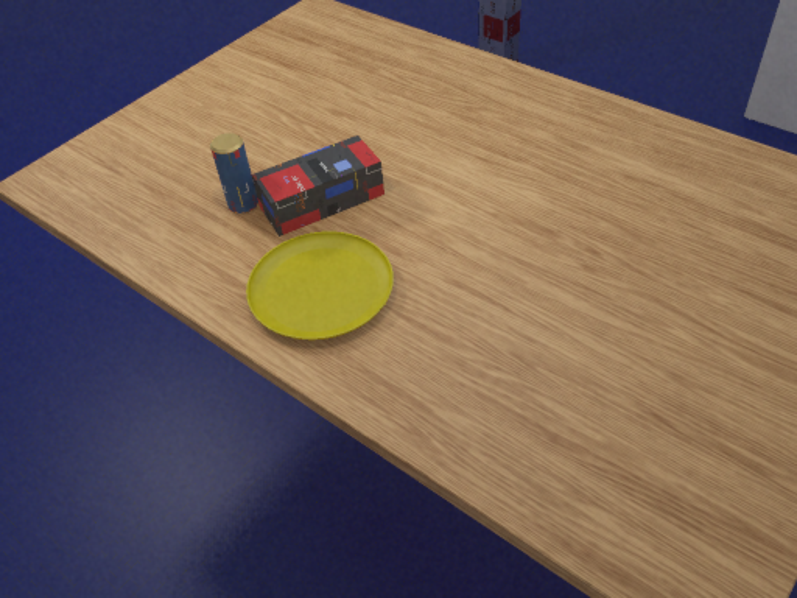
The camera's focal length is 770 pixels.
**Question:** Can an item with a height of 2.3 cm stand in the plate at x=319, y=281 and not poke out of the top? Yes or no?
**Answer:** No.

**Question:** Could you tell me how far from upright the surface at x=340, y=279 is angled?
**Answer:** 90 degrees.

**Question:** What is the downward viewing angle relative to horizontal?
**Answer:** 47 degrees.

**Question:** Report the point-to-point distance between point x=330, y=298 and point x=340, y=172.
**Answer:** 22.6 cm.

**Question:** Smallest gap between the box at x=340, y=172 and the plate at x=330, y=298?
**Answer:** 3.2 cm.

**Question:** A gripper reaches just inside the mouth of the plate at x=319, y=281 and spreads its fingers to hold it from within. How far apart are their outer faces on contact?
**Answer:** 22.0 cm.

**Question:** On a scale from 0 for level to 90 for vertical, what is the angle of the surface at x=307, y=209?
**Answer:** 90 degrees.

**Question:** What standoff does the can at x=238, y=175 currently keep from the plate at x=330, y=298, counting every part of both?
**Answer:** 11.7 cm.

